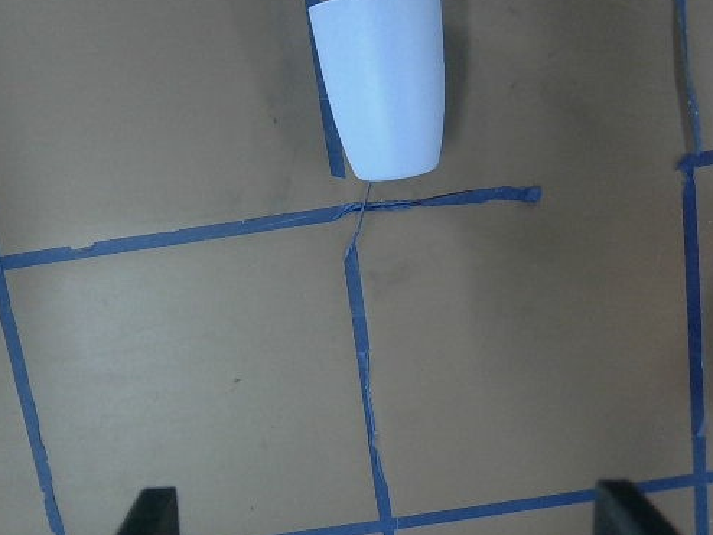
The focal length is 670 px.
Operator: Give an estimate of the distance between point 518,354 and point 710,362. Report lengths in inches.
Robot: Estimated: 5.5 inches.
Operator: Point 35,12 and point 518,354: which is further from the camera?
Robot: It would be point 518,354.
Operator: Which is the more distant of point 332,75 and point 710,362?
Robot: That would be point 710,362.
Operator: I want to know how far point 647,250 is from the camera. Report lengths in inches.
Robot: That's 18.7 inches.
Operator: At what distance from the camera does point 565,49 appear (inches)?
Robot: Its depth is about 17.6 inches.
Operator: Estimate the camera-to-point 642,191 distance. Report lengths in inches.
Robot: Point 642,191 sits about 18.4 inches away.
